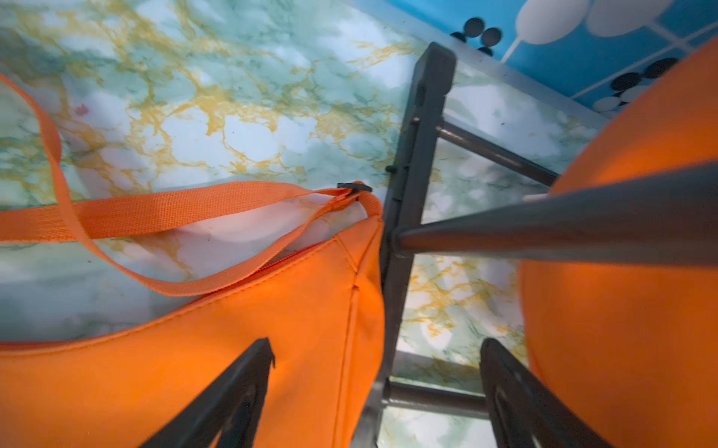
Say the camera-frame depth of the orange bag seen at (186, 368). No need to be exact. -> 13cm.
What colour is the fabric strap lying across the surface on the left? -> The strap is orange.
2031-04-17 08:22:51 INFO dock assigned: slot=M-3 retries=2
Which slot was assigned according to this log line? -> M-3
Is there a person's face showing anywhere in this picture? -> No, there isn't.
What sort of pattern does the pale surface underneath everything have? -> A marbled, veined pattern
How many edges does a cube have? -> Twelve edges
